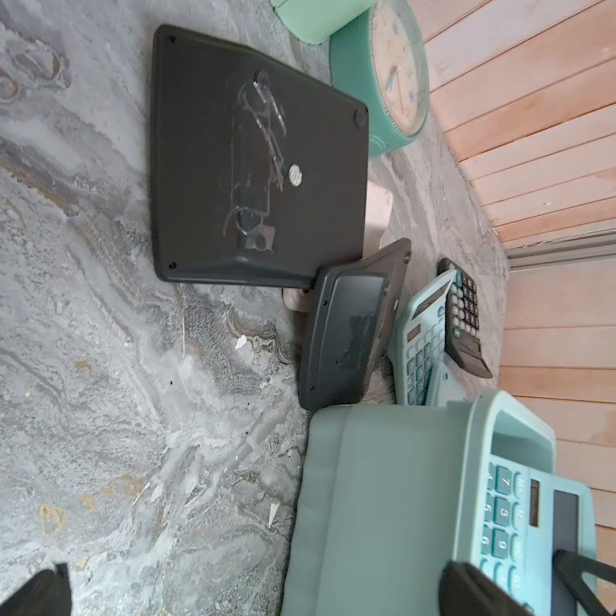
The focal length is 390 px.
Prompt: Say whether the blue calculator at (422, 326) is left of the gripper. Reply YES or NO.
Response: NO

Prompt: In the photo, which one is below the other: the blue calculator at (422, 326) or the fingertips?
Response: the fingertips

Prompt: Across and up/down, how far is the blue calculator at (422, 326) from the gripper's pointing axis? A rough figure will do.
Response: right: 18 centimetres, down: 8 centimetres

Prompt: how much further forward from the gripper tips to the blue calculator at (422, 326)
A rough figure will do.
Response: 33 centimetres

